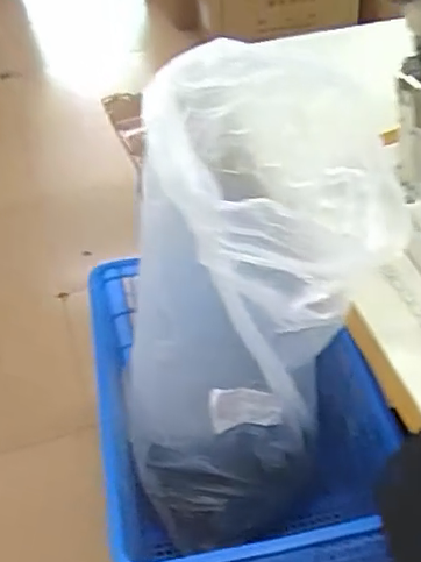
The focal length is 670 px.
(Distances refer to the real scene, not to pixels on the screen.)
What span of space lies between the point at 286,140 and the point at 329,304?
9.60 inches

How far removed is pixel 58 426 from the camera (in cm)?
173.2

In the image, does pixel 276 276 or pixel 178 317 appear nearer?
pixel 276 276

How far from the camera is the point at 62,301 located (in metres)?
1.943

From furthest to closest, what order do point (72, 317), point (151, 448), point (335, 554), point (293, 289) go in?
point (72, 317)
point (151, 448)
point (335, 554)
point (293, 289)

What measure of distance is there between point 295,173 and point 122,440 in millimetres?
505

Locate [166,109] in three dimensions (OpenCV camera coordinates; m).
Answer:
(-0.040, -0.161, 0.672)

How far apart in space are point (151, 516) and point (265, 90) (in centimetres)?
64.1

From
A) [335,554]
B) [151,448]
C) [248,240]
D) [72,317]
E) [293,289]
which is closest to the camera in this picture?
[248,240]

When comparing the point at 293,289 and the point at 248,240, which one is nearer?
the point at 248,240

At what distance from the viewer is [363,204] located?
0.790 meters

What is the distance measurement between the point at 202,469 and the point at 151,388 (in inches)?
5.94

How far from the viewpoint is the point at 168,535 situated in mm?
1021

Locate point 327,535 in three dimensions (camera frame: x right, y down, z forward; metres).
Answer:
(0.144, 0.315, 0.794)

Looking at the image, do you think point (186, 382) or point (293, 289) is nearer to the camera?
point (293, 289)

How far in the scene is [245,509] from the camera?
38.71 inches

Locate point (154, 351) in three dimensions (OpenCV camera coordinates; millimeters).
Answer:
(-75, 97, 910)

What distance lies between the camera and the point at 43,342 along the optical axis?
183.6cm

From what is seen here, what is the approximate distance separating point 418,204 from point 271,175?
0.217 m

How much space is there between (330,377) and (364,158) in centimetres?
33.7

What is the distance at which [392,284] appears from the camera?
855 mm

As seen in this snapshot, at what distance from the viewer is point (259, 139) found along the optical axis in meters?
0.890

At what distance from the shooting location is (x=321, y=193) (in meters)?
0.823
